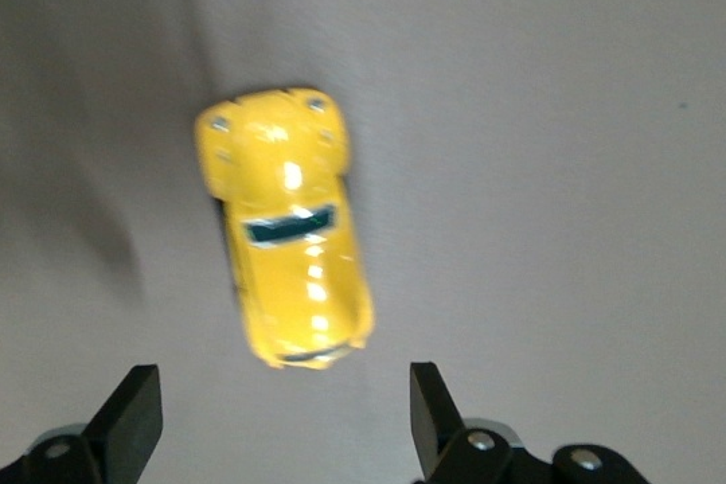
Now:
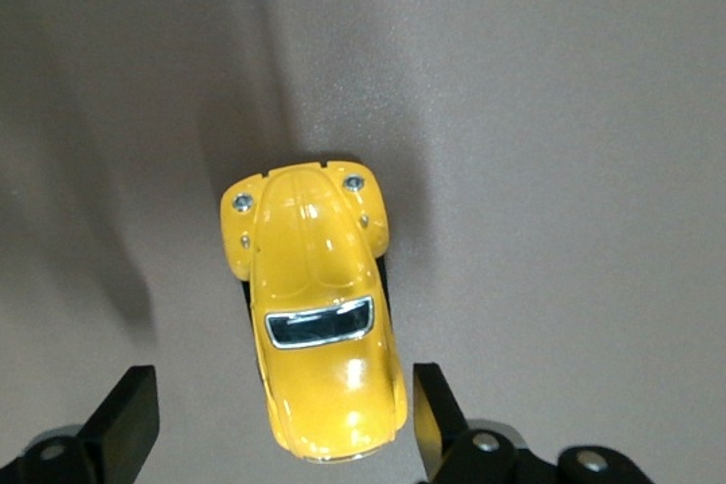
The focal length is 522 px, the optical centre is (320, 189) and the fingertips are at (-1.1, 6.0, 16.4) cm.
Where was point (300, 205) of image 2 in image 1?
[271, 122]
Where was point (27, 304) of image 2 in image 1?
[12, 271]
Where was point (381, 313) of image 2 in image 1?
[345, 220]
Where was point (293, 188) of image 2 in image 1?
[263, 109]
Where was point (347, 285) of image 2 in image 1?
[315, 193]
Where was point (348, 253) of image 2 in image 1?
[315, 164]
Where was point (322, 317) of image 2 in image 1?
[294, 222]
